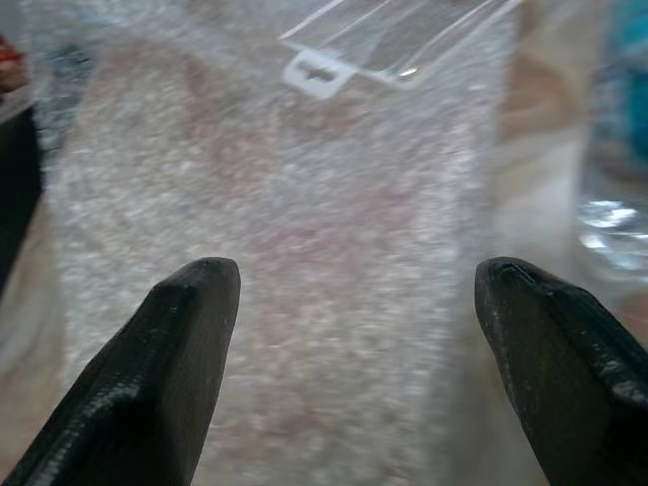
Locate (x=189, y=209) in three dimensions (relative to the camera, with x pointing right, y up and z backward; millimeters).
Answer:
(-65, 16, -195)

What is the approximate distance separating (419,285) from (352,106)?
0.348 ft

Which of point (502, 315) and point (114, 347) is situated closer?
point (114, 347)

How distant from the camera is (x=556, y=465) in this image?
69 mm

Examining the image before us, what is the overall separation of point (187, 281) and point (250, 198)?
109 mm

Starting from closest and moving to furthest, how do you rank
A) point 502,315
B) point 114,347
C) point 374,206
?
point 114,347, point 502,315, point 374,206

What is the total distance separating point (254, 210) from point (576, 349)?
0.137 m

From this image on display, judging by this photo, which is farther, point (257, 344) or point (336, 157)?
point (336, 157)

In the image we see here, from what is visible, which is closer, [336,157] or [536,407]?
[536,407]

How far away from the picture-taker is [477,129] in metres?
0.159

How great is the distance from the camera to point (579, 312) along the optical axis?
0.067 meters

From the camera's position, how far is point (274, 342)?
5.14 inches

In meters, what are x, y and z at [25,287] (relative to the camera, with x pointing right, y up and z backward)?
(-0.169, -0.025, -0.229)

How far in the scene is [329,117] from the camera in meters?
0.200

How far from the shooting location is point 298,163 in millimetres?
186

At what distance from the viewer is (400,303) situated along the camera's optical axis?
0.414ft

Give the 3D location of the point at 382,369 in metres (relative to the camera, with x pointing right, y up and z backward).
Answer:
(0.016, -0.037, -0.119)

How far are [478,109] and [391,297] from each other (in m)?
0.089

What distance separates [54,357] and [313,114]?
0.541 feet

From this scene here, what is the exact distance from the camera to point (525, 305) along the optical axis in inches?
3.08

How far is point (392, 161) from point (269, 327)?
8.0cm

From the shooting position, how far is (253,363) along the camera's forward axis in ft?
0.423

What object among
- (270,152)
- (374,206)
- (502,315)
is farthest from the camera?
(270,152)
